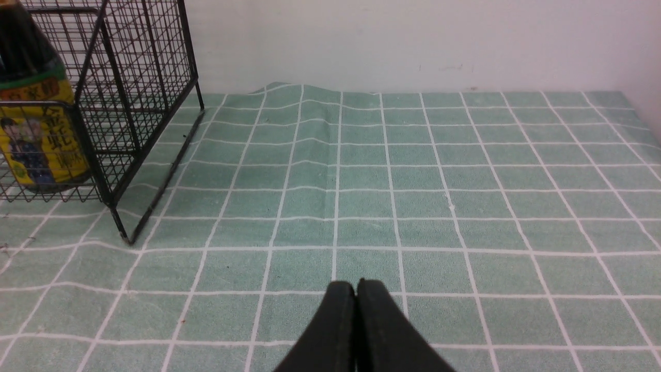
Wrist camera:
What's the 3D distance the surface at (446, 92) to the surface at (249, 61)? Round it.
0.24 metres

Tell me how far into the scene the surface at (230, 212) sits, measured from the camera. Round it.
0.39 metres

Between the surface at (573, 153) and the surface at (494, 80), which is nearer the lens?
the surface at (573, 153)

